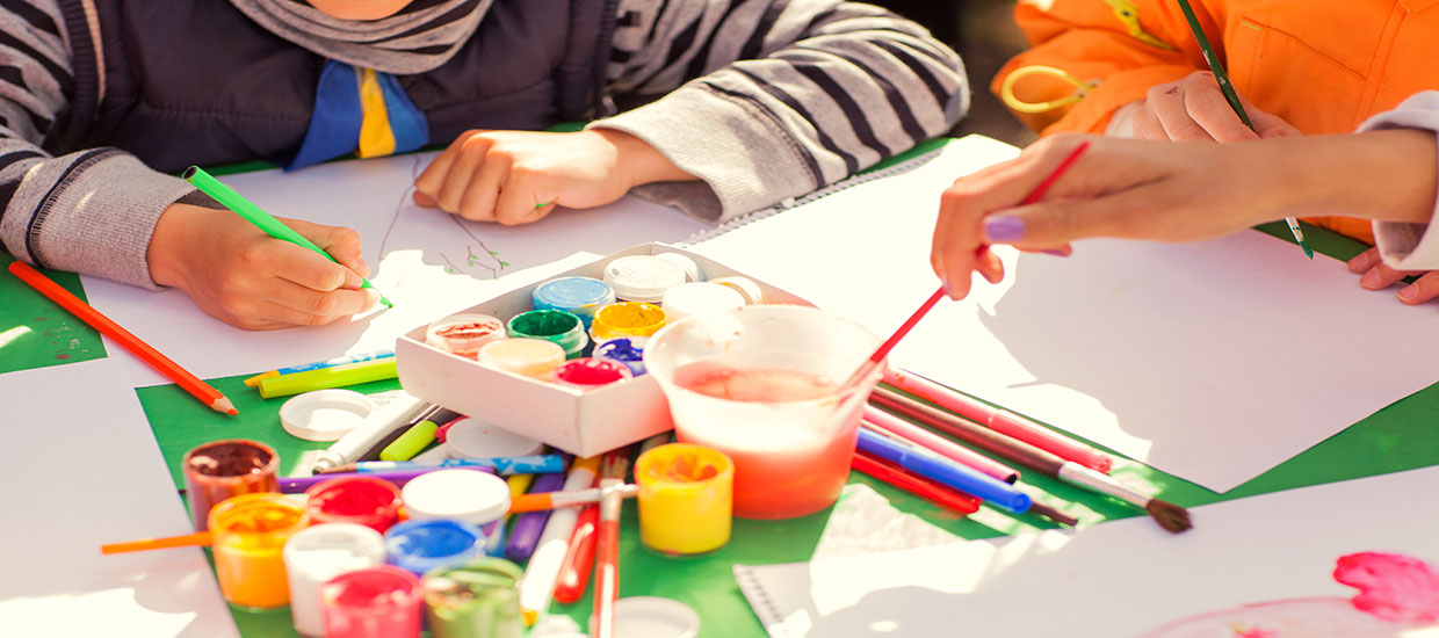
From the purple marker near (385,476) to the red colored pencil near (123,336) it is 190 millimetres.
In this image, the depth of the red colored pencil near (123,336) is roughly 784 millimetres.
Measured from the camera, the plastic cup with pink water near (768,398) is 686 millimetres away.
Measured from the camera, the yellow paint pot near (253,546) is 615 millimetres away.
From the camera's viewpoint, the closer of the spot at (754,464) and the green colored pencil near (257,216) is the spot at (754,464).
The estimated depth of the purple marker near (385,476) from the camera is 664 millimetres.
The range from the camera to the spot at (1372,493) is 696 millimetres.
